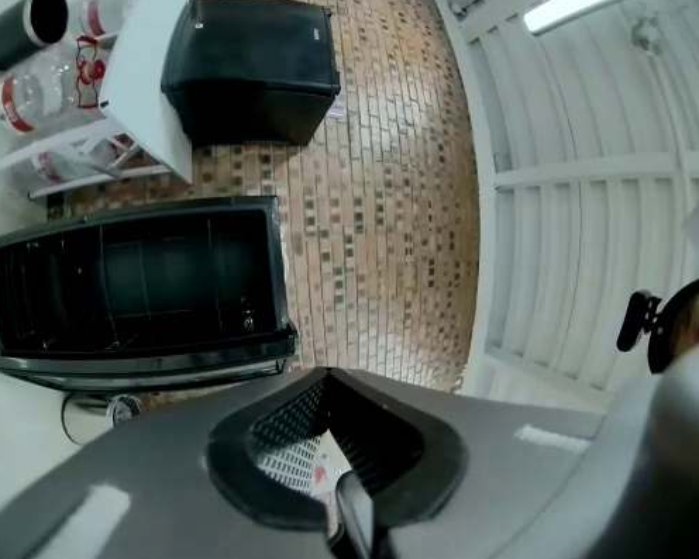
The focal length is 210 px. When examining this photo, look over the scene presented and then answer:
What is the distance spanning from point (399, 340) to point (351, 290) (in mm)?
456

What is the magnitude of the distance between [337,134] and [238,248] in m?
0.681

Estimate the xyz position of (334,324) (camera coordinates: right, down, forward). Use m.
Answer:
(-0.070, 0.220, 1.023)

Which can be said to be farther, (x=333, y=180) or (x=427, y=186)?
(x=427, y=186)

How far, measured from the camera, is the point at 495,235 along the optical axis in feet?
4.911

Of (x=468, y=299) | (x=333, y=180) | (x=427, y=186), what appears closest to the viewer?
(x=333, y=180)

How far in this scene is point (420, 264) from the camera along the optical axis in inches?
46.77

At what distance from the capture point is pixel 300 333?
95.8 cm

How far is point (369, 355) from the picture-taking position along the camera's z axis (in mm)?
1154

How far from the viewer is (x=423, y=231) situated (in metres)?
1.159

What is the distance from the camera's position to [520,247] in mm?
1526

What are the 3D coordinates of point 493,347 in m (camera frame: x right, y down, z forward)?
(1.314, 0.625, 1.731)

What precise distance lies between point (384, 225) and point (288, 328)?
0.731 meters

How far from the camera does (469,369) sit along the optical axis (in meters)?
1.653

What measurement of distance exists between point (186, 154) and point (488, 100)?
224.9 centimetres

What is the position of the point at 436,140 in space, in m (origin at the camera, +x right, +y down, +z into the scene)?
(0.543, -0.838, 1.105)

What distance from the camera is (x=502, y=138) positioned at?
4.650 feet

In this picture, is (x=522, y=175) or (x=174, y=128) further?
(x=522, y=175)

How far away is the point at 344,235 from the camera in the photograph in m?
0.960

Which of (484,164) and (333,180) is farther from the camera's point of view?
(484,164)

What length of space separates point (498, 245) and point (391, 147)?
4.001ft

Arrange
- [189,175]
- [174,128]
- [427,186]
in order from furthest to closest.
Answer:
[427,186]
[189,175]
[174,128]

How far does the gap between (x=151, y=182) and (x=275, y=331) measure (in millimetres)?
767
